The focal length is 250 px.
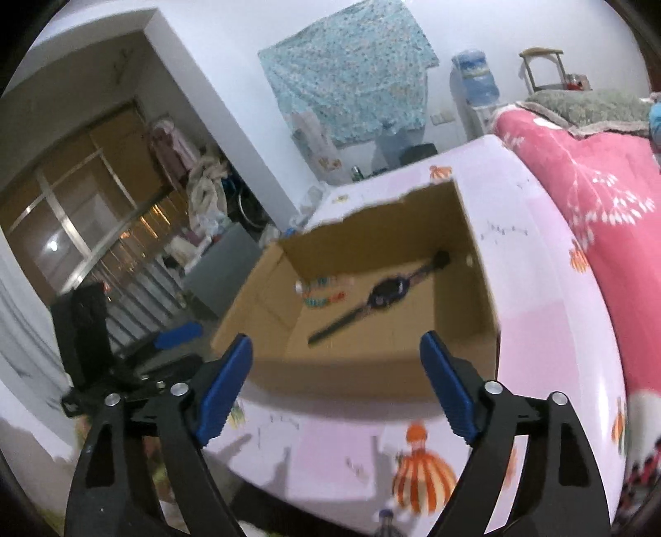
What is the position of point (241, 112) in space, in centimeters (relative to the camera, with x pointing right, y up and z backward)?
(-56.8, 92.6, -120.4)

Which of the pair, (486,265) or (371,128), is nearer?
(486,265)

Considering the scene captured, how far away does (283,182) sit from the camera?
1508 mm

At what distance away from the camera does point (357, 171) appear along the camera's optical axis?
171.9 cm

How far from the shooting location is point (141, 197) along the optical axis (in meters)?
1.556

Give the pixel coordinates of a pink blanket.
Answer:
(599, 174)

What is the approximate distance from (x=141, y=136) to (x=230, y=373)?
8.112 ft

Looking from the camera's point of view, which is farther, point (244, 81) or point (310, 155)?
point (310, 155)

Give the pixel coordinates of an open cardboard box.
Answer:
(479, 289)

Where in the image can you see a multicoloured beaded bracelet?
(324, 295)

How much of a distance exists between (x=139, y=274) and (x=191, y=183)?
833mm

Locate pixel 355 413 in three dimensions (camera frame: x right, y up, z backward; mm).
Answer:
(16, -130, -205)

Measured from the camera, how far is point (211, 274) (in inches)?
48.17

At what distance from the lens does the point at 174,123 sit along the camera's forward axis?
4.862 feet

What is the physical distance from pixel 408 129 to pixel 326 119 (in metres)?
0.552

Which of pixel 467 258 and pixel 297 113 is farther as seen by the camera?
pixel 297 113

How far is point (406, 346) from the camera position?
233 millimetres

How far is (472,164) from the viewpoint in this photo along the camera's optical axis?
394mm

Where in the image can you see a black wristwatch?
(382, 295)

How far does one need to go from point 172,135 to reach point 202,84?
594mm

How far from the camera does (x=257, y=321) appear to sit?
282mm

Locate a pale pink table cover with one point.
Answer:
[549,322]
